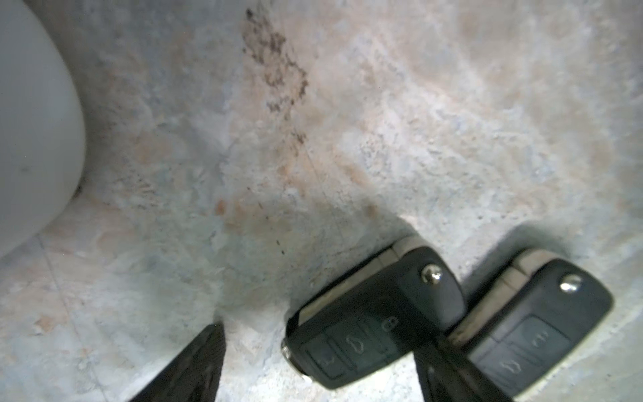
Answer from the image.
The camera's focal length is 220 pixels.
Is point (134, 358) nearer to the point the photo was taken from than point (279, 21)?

No

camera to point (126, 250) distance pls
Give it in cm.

8.9

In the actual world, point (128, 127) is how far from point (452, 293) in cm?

12.5

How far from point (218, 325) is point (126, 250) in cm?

4.6

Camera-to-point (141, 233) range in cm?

8.7

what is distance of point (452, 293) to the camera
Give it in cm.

8.0

